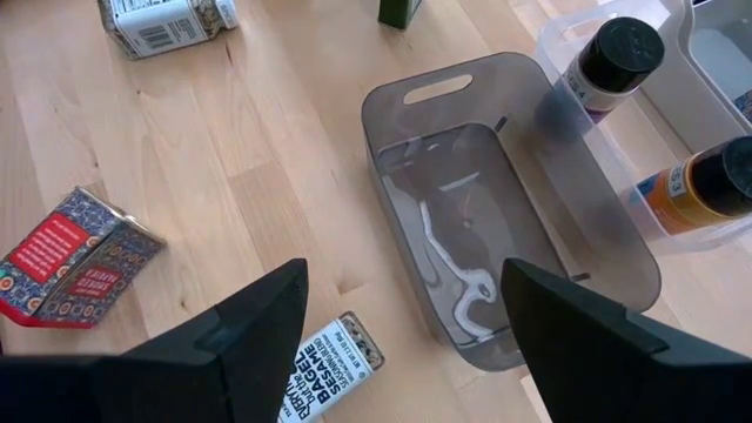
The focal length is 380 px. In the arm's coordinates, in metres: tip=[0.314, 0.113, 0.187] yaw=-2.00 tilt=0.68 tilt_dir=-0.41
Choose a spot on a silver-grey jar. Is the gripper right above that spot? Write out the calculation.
Silver-grey jar: pixel (331, 367)
Spot straight below the gripper: (391, 316)
Gap right in the image ≈ -0.039 m
Gap up in the image ≈ -0.033 m
Image right, in the arm's axes = (cos(yaw), sin(yaw)) = (cos(-2.00), sin(-2.00)) = (-0.416, -0.909)
Image up, in the arm's axes = (-sin(yaw), cos(yaw)) = (0.909, -0.416)
Move = gap right × image right + gap up × image up = -0.039 × (-0.416, -0.909) + (-0.033) × (0.909, -0.416) = (-0.014, 0.049) m
Target = tip + move = (0.314, 0.113) + (-0.014, 0.049) = (0.300, 0.162) m
Distance to move = √((-0.014)² + 0.049²) = 0.051 m
Lined up (within 0.02 m)? 0.051 ≥ 0.02, so no
